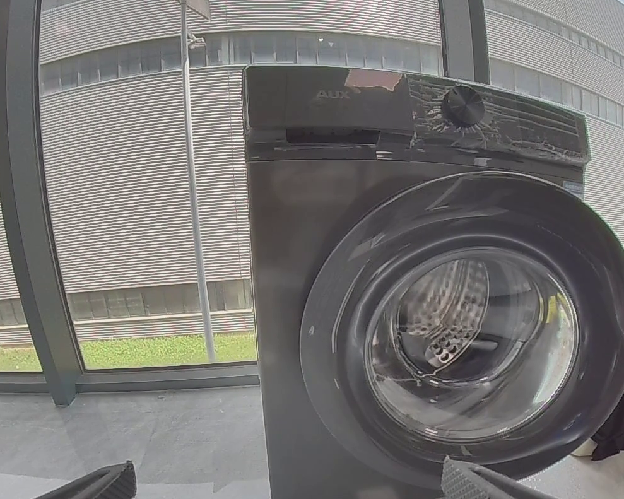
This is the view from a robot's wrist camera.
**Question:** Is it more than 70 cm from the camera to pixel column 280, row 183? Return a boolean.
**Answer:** false

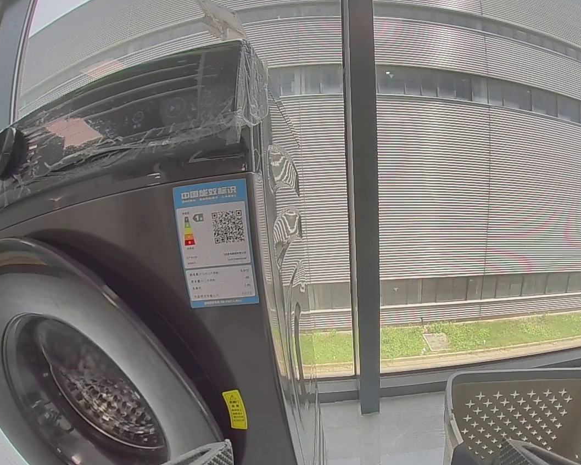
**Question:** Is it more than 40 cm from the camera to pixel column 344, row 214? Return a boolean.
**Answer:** true

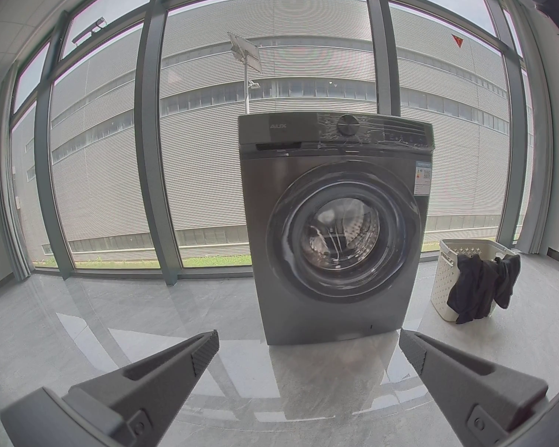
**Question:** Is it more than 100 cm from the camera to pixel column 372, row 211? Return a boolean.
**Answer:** false

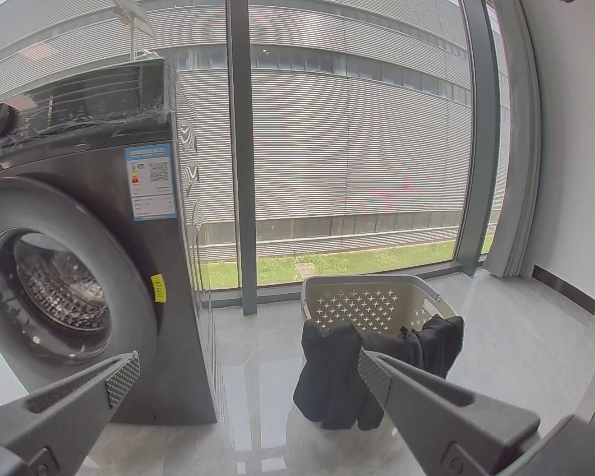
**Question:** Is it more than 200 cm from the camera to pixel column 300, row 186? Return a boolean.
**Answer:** false

